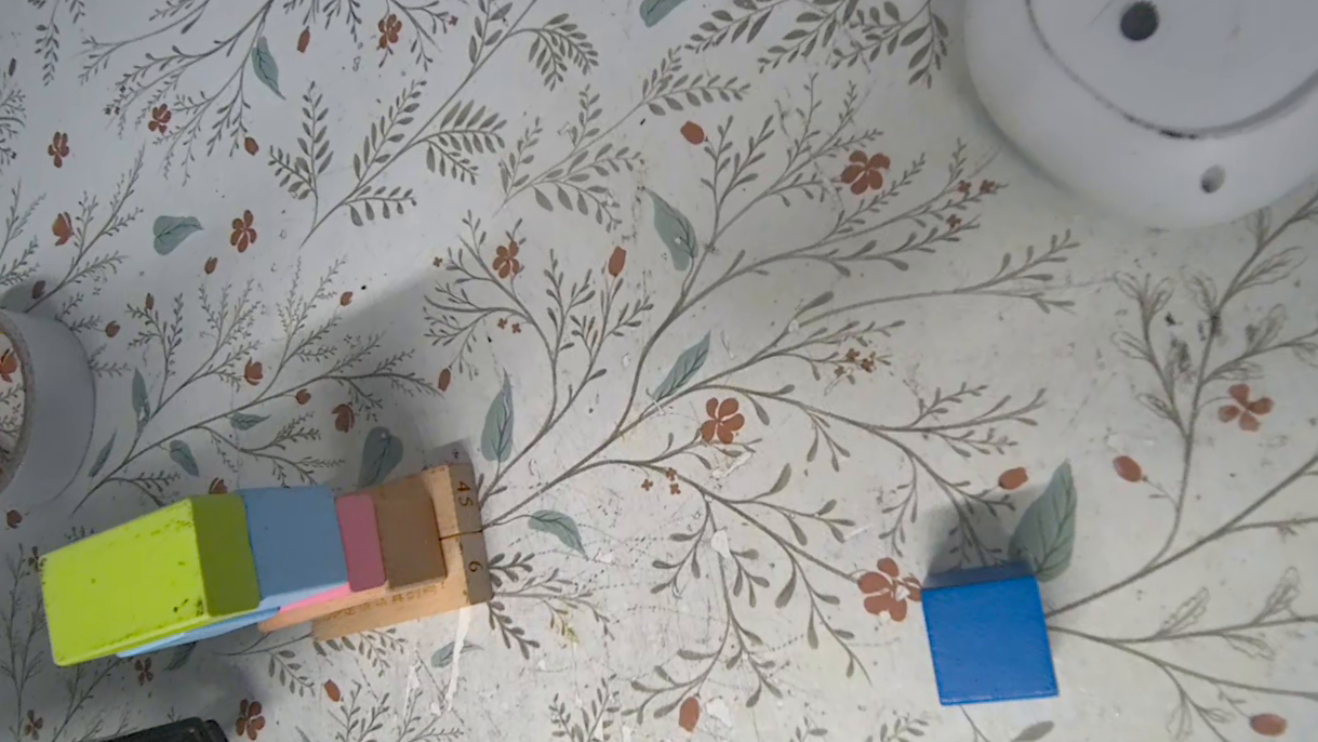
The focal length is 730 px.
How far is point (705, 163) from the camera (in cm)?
25.7
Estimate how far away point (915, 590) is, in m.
0.23
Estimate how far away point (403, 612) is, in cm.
27.4
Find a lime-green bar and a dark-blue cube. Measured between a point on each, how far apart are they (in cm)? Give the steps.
Lime-green bar: pixel (157, 578), depth ≈ 18.7 cm
Dark-blue cube: pixel (986, 622), depth ≈ 19.2 cm
Gap across the image ≈ 21.5 cm
Depth gap = 19.2 - 18.7 = 0.5 cm
Distance = √(gap across the image² + depth gap²) = √(21.5² + 0.5²) = 21.5 cm
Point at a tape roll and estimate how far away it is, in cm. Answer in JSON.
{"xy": [27, 361], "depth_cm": 33.7}
